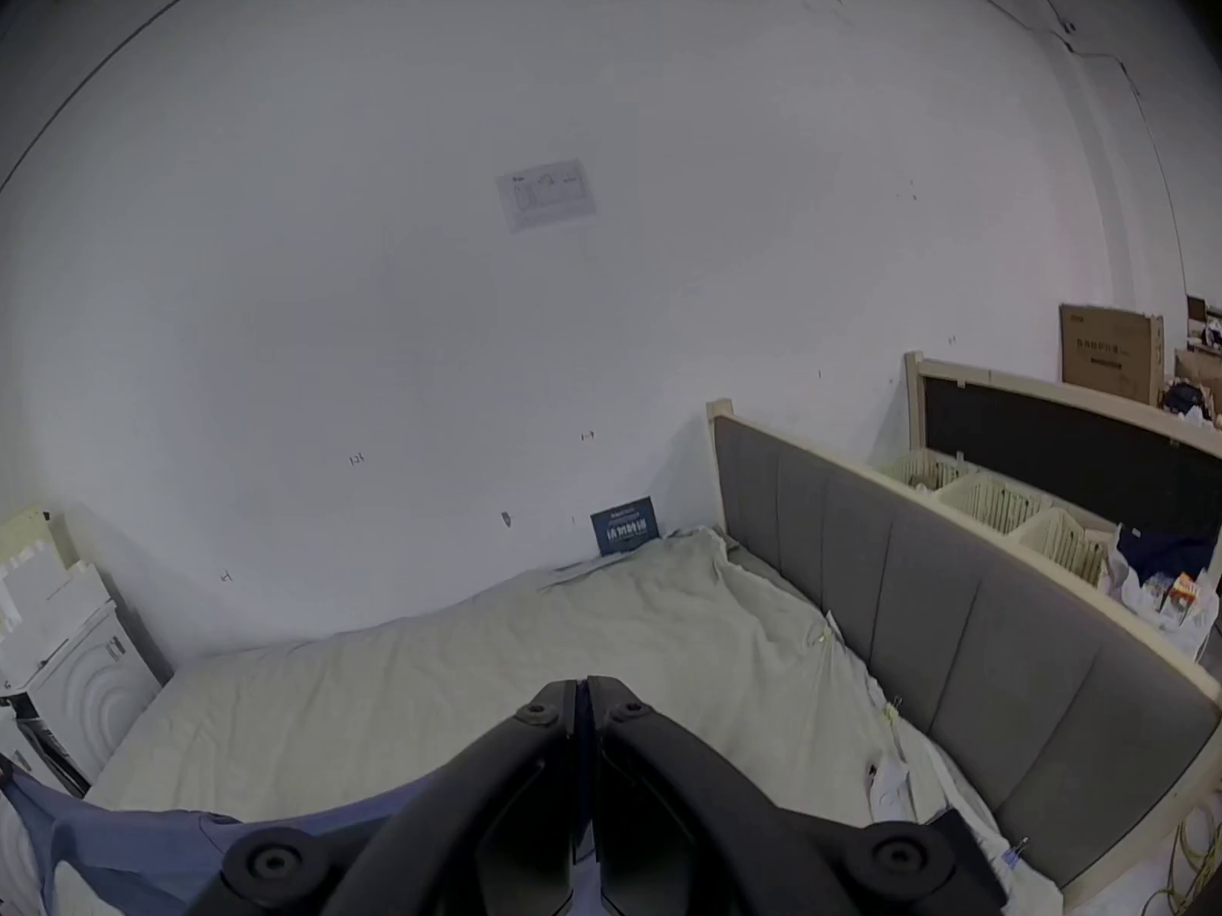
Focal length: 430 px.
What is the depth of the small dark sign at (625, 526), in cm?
124.8
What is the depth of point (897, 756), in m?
0.40
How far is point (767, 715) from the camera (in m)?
0.56
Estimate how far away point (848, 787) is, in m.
0.41
